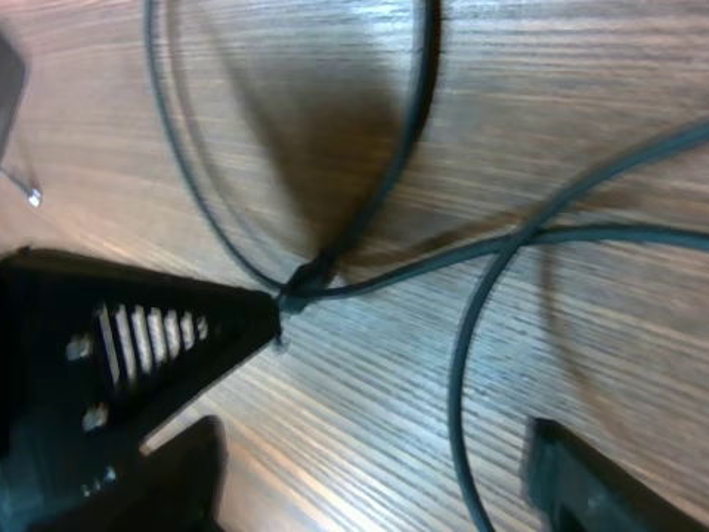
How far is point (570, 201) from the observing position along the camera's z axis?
0.372 feet

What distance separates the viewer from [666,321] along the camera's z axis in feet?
0.352

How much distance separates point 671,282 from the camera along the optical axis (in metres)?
0.104

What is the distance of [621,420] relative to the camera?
0.403ft

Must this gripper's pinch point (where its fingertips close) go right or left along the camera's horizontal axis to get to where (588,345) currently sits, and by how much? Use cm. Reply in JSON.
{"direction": "right", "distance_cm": 5.6}

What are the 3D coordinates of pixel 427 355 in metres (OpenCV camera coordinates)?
(0.025, 0.030, 0.162)

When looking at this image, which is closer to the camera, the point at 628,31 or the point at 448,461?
the point at 628,31

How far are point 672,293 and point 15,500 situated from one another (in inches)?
6.81

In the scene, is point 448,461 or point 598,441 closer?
point 598,441

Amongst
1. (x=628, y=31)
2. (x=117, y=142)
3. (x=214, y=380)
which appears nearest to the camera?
(x=628, y=31)

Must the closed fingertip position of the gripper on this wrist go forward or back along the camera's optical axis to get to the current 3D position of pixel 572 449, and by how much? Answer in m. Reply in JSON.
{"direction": "back", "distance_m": 0.019}

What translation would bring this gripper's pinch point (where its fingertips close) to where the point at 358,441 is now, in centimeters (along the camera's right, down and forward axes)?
(-0.4, 4.1, 11.3)

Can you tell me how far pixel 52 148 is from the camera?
0.334m

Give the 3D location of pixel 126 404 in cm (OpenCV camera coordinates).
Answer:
(-6.8, 4.1, 14.7)

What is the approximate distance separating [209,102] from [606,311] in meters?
0.167

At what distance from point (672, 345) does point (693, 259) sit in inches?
0.86

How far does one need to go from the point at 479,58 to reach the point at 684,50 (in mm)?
45

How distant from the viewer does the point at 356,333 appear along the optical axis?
0.183 meters

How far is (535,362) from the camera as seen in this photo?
135 millimetres

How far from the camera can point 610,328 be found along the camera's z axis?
0.117 metres

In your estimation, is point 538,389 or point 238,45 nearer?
point 538,389

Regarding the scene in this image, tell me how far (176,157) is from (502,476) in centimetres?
19.4

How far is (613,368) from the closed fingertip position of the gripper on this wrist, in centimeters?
6.7

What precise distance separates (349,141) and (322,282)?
5.7 centimetres

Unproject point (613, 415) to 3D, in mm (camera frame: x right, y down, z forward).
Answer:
(70, 40, 124)

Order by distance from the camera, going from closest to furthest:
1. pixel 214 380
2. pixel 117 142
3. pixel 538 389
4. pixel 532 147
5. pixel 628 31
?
pixel 628 31
pixel 532 147
pixel 538 389
pixel 214 380
pixel 117 142

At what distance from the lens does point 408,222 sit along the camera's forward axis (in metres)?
0.149
